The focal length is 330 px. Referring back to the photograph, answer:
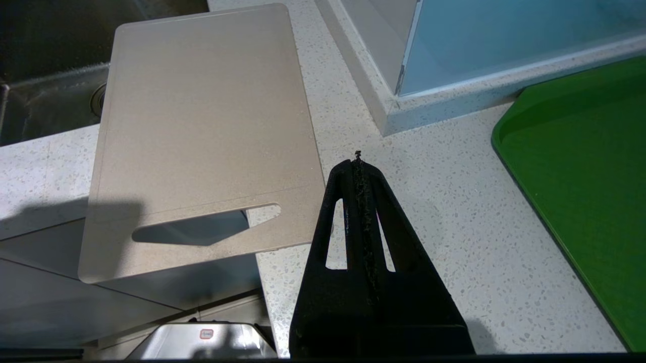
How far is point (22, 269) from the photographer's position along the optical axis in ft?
1.567

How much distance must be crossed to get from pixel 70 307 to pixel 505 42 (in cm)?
90.9

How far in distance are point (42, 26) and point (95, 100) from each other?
0.507ft

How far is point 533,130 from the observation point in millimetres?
377

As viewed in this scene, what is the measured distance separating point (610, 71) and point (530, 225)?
228 millimetres

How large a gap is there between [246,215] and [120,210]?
134 mm

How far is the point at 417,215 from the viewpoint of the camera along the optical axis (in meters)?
0.338

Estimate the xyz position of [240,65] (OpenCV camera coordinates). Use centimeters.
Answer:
(-11.1, -16.0, 43.3)

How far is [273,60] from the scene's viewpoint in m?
0.437

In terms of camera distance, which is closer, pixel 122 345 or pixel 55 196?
pixel 55 196

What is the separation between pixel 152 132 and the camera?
1.271ft

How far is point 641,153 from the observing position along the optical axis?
0.360 metres

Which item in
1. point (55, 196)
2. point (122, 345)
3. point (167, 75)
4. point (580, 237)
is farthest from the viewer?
point (122, 345)

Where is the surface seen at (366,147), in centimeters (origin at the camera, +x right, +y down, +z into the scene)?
(5.0, -4.3, 37.8)

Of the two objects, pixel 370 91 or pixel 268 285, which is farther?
pixel 370 91

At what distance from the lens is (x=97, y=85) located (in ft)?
2.375

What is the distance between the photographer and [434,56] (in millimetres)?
309

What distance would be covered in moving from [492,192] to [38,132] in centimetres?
85.3

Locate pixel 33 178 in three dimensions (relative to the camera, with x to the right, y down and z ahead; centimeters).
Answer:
(-33.1, -0.7, 36.5)

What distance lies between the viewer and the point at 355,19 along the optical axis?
0.392 metres

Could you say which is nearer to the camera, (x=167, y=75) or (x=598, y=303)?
(x=598, y=303)

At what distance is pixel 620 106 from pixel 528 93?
0.131m

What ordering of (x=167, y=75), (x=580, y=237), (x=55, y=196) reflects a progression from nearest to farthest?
(x=580, y=237) → (x=55, y=196) → (x=167, y=75)
